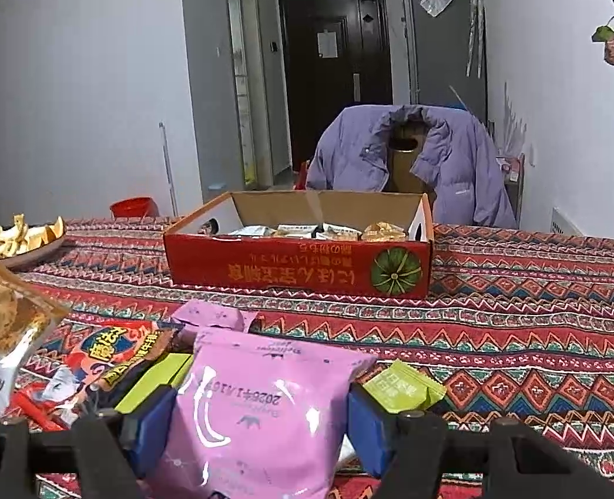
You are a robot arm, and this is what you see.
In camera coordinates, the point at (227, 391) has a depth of 4.9 in.
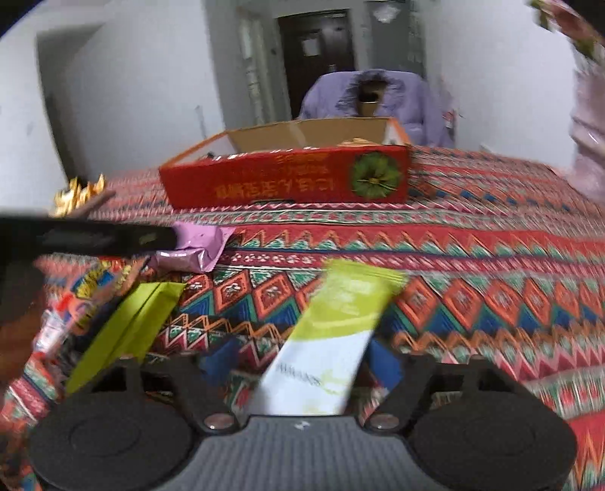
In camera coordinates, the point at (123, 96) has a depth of 88.7 in.
